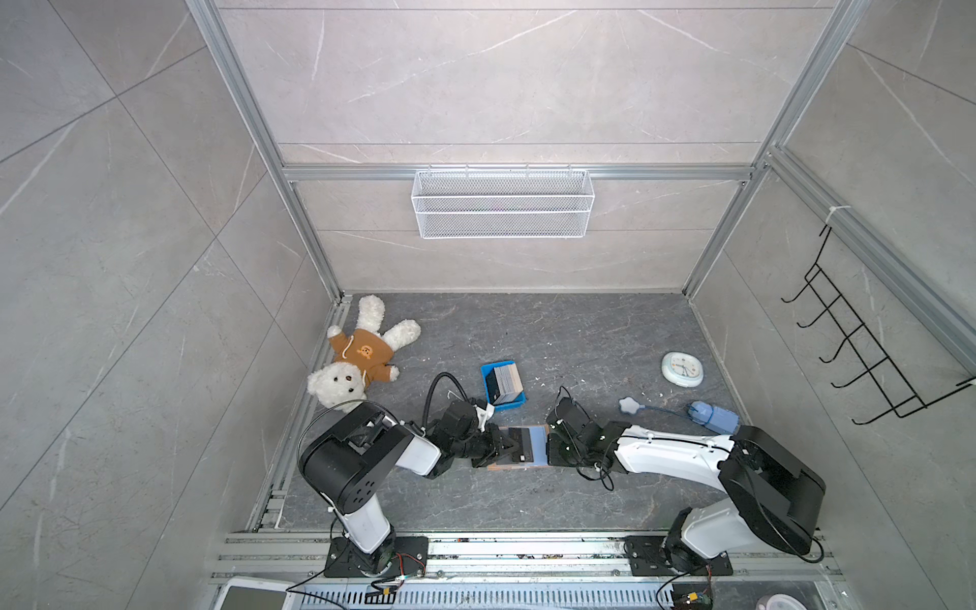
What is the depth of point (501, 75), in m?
0.782
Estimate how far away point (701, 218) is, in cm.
105.9
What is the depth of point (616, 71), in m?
0.780
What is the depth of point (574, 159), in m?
0.925
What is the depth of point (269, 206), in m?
0.915
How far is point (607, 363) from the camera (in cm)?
106.1
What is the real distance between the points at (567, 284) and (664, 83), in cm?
60.8
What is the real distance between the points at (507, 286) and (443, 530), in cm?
74.9
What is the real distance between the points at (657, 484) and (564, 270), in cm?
66.6
